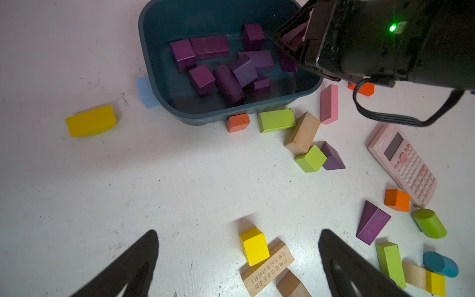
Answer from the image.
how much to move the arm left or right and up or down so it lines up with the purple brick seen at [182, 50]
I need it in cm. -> Shift it 8.1 cm left and 9.6 cm up.
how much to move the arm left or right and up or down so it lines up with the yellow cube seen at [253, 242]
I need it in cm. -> Shift it 1.9 cm right and 11.2 cm down.
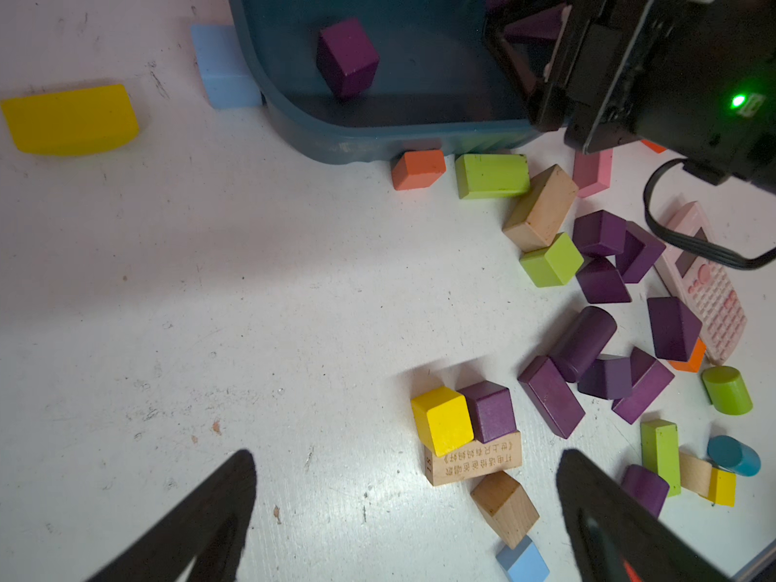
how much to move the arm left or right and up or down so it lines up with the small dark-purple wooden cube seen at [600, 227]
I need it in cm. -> Shift it 16.3 cm right and 0.6 cm up.
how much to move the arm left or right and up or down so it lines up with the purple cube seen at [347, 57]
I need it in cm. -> Shift it 3.6 cm left and 11.6 cm up.
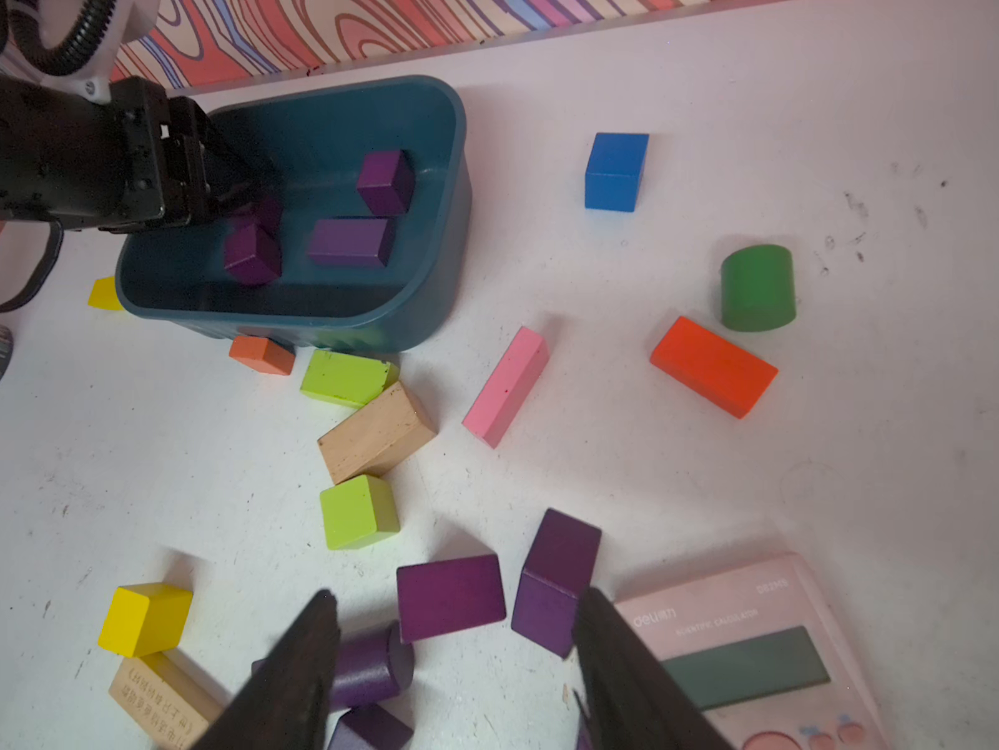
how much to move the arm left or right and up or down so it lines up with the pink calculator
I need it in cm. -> Shift it 11.8 cm right and 7.8 cm down.
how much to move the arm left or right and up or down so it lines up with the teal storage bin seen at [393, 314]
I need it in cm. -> Shift it 3.4 cm left and 1.6 cm up.
